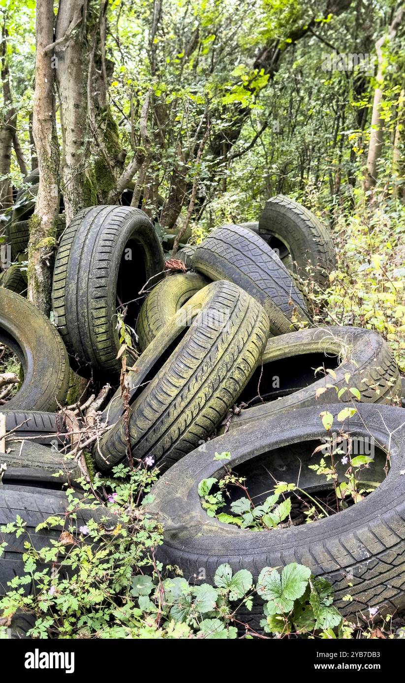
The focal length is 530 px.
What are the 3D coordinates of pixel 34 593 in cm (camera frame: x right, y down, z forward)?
(-62, 93, 195)

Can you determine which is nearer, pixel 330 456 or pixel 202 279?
pixel 330 456

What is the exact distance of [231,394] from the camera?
128 inches

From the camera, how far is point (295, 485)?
2916mm

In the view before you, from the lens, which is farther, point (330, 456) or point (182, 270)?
point (182, 270)

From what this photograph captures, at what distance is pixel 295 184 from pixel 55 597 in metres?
10.7

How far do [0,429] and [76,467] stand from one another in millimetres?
480

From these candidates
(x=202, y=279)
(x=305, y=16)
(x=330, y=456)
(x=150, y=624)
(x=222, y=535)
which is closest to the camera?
(x=150, y=624)

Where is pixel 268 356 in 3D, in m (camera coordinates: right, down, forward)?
(0.48, 0.11, 3.86)

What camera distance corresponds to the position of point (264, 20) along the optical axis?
9.23 metres

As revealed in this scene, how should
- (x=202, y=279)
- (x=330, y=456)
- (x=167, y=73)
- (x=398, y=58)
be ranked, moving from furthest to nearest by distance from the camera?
(x=398, y=58) → (x=167, y=73) → (x=202, y=279) → (x=330, y=456)

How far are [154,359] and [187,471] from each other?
0.98m

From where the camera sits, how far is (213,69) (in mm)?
8352

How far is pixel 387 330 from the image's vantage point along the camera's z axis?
430 centimetres

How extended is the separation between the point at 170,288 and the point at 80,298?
1001 mm

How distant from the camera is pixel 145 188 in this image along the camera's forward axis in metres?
6.31

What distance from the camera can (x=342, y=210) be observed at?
9.48m

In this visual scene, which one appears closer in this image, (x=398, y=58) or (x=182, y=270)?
(x=182, y=270)

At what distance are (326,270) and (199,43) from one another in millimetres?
4938

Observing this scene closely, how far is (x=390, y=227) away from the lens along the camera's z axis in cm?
702

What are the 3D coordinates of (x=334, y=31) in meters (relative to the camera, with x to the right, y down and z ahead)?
(2.90, -6.82, 11.54)

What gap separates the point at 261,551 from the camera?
2070 millimetres
